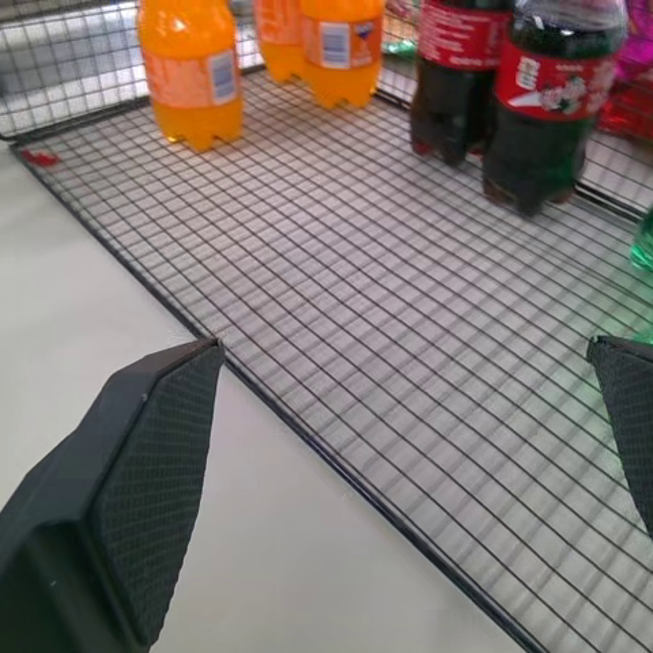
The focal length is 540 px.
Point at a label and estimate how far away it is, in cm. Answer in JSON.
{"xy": [204, 82], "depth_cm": 34.3}
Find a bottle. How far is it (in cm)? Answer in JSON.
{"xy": [561, 44], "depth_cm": 26.4}
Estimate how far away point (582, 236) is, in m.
0.332
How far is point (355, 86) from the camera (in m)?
0.416
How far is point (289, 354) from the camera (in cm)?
25.8
